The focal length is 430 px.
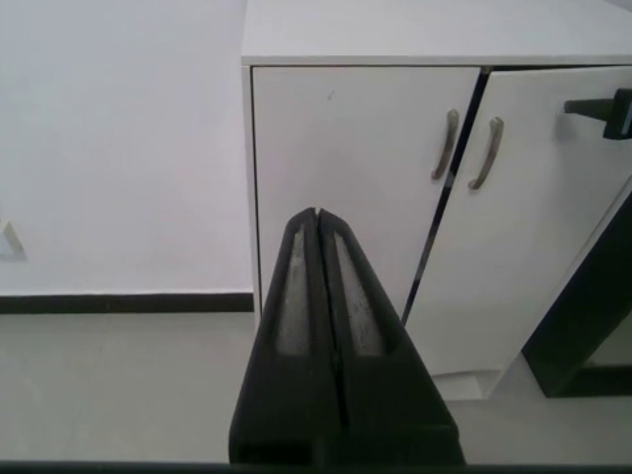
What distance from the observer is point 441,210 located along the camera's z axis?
0.617 metres

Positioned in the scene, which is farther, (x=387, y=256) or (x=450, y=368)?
(x=450, y=368)

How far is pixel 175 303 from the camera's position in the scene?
3.614 feet

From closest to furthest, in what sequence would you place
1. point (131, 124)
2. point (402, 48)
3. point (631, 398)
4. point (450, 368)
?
1. point (402, 48)
2. point (131, 124)
3. point (450, 368)
4. point (631, 398)

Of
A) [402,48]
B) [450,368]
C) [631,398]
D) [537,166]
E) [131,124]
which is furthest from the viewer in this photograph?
[631,398]

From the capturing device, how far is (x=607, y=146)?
1.861ft

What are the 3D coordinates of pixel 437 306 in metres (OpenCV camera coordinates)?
(0.206, 0.119, 0.764)

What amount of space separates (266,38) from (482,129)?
270mm

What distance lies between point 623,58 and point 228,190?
0.653 meters

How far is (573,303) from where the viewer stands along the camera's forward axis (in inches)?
36.49

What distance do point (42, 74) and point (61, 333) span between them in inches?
26.03

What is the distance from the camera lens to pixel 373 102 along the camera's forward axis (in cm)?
48.5

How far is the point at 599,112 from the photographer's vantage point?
49.1cm

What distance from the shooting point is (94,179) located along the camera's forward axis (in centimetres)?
83.9

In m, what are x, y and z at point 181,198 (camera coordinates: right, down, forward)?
(-0.283, -0.081, 0.890)

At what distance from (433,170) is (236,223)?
0.506m

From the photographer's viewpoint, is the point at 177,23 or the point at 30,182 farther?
the point at 30,182

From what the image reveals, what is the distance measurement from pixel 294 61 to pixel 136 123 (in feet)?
1.473

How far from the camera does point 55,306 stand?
1.067m

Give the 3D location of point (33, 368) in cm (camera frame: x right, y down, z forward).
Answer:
(-68.1, 31.6, 98.8)

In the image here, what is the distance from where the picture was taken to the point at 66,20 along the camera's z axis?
647mm

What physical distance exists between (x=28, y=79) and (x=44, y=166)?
17.5 centimetres

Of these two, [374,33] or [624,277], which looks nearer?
[374,33]
